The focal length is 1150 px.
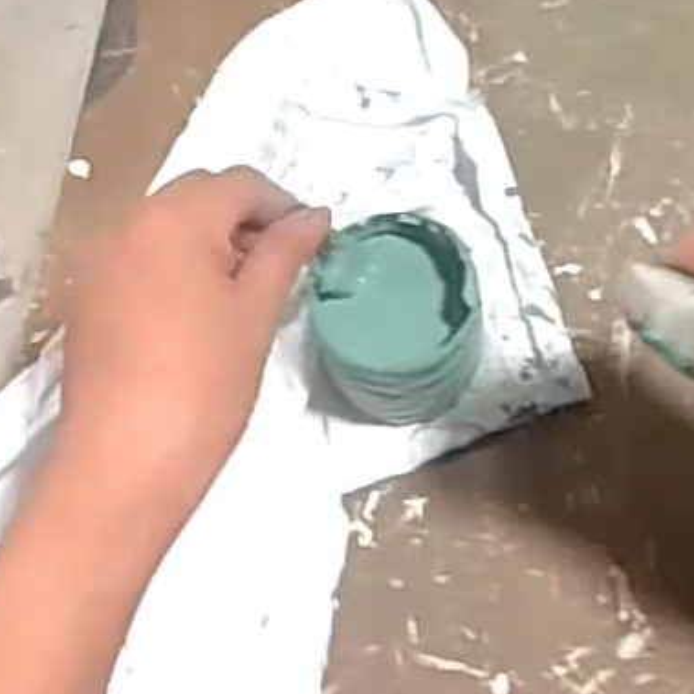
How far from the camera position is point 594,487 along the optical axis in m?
0.462

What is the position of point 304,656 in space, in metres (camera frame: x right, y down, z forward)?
(-0.014, 0.102, 0.409)

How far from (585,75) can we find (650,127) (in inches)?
1.60

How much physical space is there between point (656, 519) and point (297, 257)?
17.8 cm

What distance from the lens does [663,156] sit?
51.1 cm

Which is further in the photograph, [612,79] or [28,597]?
[612,79]

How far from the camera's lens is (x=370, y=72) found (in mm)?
531

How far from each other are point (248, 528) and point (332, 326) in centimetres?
7.9

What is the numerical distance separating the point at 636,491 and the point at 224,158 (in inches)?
9.03

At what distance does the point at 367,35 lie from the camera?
537 millimetres

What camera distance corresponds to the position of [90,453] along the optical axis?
1.123ft

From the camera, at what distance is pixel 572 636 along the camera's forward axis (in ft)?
1.457

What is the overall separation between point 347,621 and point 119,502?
0.491ft

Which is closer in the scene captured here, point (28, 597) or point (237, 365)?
point (28, 597)

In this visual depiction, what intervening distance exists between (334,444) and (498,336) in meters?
0.081

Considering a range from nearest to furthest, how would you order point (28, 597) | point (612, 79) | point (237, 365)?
point (28, 597) → point (237, 365) → point (612, 79)

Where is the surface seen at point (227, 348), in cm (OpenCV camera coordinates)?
(-3.7, 0.0, 36.3)

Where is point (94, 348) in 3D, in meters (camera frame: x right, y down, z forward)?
(-0.078, 0.000, 0.362)

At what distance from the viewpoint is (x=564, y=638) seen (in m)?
0.444

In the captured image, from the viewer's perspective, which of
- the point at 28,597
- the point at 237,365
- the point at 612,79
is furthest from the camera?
the point at 612,79

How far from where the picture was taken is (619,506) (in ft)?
1.509

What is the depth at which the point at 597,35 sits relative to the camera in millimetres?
537
